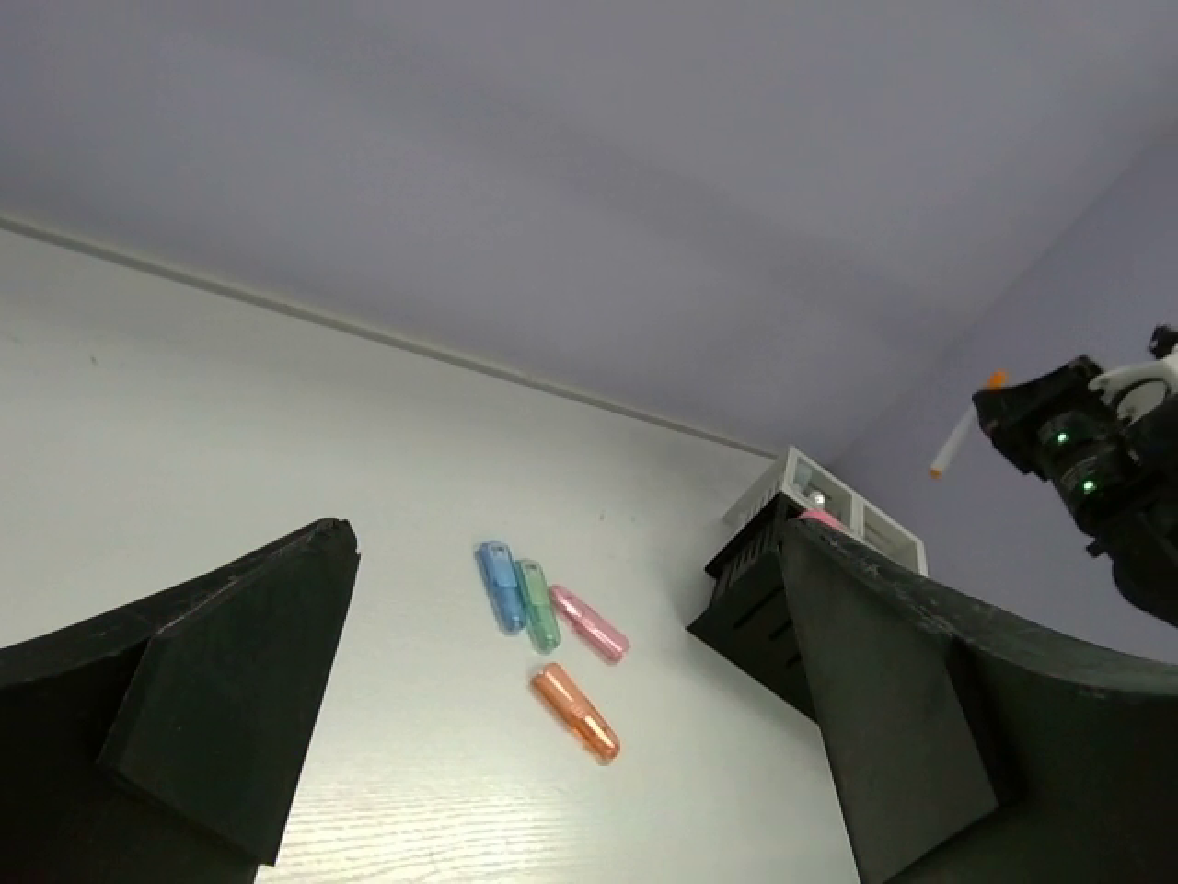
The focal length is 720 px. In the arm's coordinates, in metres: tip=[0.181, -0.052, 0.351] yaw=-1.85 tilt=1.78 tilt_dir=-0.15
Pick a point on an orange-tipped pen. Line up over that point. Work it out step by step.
Orange-tipped pen: pixel (562, 695)
Spot straight below the gripper: below the image
Offset right in the image ≈ 0.167 m
Offset up in the image ≈ 0.215 m
Image right, in the arm's axes = (cos(yaw), sin(yaw)) = (cos(-1.85), sin(-1.85)) = (-0.276, -0.961)
Image up, in the arm's axes = (-sin(yaw), cos(yaw)) = (0.961, -0.276)
Move = offset right * image right + offset up * image up = 0.167 * (-0.276, -0.961) + 0.215 * (0.961, -0.276) = (0.161, -0.220) m
Goal = tip + move = (0.181, -0.052) + (0.161, -0.220) = (0.342, -0.272) m
Length of the move = sqrt(0.161^2 + (-0.220)^2) = 0.273 m
Lined up before the move (within 0.02 m)? 0.273 >= 0.02, so no
